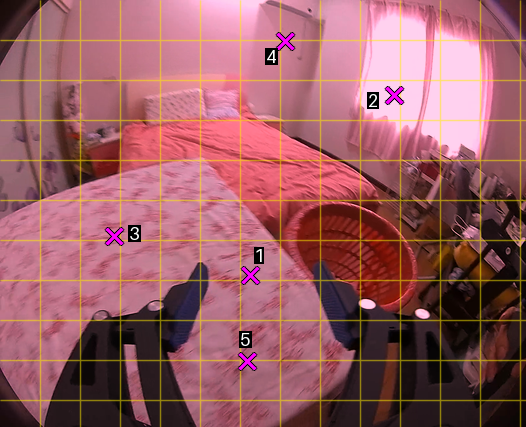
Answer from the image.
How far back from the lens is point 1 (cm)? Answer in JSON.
{"answer_cm": 26}
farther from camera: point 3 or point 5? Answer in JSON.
{"answer": "point 3"}
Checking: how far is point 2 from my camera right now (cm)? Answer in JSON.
{"answer_cm": 168}
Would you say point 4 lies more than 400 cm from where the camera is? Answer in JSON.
{"answer": false}
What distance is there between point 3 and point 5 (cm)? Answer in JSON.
{"answer_cm": 28}
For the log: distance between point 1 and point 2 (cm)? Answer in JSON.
{"answer_cm": 258}
